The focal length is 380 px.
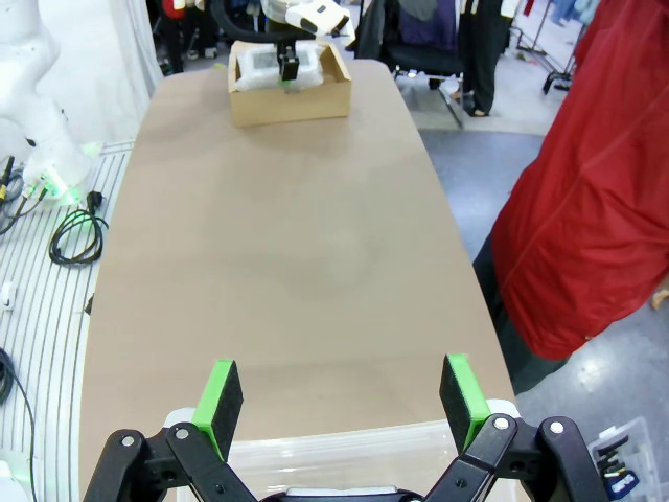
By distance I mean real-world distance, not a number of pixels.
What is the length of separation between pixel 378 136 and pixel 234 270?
39.9 cm

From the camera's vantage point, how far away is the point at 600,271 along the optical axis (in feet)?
1.577

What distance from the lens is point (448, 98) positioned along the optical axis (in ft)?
7.773

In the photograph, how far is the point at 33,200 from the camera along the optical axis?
2.440 feet

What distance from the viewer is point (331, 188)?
2.128 ft

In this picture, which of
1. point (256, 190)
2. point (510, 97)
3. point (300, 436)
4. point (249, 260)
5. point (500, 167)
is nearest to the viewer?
point (300, 436)

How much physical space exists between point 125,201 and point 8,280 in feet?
1.348

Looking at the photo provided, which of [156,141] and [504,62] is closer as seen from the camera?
[156,141]

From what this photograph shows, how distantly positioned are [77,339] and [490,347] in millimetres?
717

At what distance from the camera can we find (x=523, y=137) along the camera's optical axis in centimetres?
227.8

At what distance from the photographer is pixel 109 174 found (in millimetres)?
839

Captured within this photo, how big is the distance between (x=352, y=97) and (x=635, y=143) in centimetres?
60.6

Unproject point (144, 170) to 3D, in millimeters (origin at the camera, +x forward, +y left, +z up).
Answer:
(662, 369, 171)

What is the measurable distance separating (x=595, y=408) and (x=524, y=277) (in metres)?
1.212

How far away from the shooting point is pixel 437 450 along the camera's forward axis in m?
0.421

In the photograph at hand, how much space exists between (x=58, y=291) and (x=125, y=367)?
362 mm

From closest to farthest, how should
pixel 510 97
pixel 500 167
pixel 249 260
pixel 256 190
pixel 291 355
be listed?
pixel 291 355, pixel 249 260, pixel 256 190, pixel 500 167, pixel 510 97

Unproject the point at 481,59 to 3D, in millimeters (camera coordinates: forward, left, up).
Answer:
(2062, -924, 1267)

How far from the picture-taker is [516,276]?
0.646 meters

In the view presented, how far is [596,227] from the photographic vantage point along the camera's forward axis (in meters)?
0.456

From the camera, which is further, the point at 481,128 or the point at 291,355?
the point at 481,128

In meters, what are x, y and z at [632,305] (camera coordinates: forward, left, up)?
(0.494, -0.496, -0.077)

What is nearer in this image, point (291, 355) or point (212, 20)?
point (291, 355)
